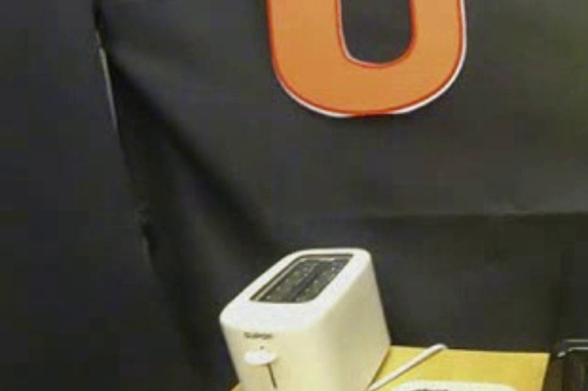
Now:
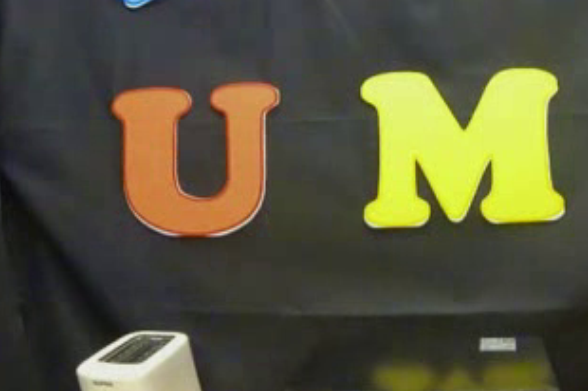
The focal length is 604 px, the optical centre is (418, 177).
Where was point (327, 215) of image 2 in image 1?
[552, 76]
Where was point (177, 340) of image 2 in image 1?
[355, 260]
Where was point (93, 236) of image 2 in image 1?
[235, 128]
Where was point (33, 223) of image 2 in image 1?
[155, 119]
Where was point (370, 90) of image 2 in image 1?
out of view
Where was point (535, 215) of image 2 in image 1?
out of view
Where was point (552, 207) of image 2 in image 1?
out of view
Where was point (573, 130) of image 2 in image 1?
out of view
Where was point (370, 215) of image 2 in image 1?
out of view
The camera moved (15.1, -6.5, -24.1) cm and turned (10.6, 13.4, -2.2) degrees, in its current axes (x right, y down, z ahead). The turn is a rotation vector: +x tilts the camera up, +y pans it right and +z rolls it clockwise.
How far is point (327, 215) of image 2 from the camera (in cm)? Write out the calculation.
Match in image 1: (552, 76)
Lens distortion: too large to triangulate
Depth by eye ≈ 100.5 cm
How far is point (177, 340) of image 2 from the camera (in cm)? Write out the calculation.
Match in image 1: (355, 260)
Lens distortion: too large to triangulate
Depth by eye ≈ 86.5 cm
